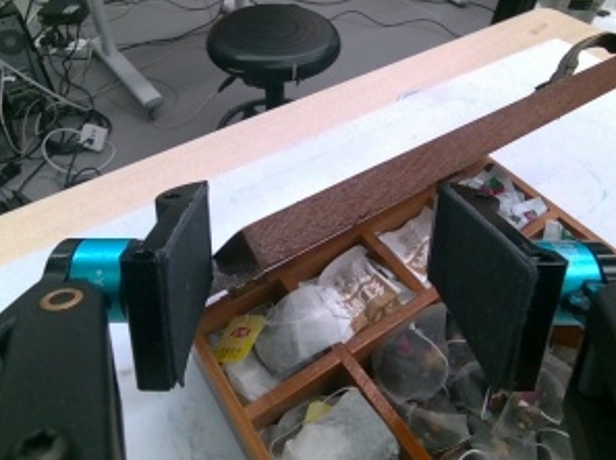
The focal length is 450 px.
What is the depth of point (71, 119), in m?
1.496
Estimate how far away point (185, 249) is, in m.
0.090
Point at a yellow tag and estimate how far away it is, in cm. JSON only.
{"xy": [243, 328], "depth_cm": 25.8}
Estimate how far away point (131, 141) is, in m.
1.460
